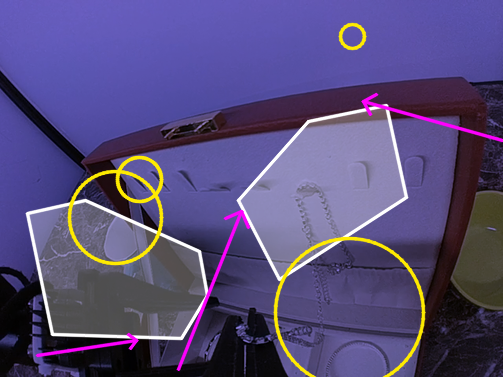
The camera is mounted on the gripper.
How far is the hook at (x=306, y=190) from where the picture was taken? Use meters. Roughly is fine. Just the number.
0.13
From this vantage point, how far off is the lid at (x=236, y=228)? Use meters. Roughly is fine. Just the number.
0.18
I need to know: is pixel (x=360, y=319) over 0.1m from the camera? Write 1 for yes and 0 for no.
1
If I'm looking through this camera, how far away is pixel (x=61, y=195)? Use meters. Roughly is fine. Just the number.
0.76
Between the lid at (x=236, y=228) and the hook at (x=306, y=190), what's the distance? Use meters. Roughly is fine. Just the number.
0.07
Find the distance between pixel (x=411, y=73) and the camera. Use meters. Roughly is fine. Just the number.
0.37
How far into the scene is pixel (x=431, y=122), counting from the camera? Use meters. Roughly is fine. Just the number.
0.08
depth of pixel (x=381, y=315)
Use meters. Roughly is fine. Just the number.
0.17
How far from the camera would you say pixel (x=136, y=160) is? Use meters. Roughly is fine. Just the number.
0.18
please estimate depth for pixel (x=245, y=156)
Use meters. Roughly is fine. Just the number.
0.14
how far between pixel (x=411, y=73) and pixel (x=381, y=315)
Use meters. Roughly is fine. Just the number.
0.40
